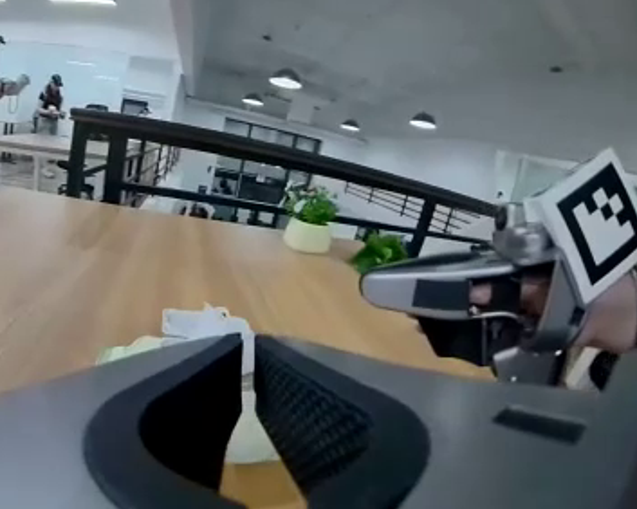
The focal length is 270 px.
What is the distance between the camera and the spot at column 199, row 327? Tell me briefly.
Answer:
Estimated at 25 cm.
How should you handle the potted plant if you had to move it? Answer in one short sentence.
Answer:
Grip it gently by its pale pot and keep it upright, without squeezing the leaves.
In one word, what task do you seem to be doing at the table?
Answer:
Grasping
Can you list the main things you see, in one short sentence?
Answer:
I see a wooden table, a potted plant, more green leaves, a crumpled whitish item, a black railing, ceiling lamps and a second gripper with a black-and-white marker.
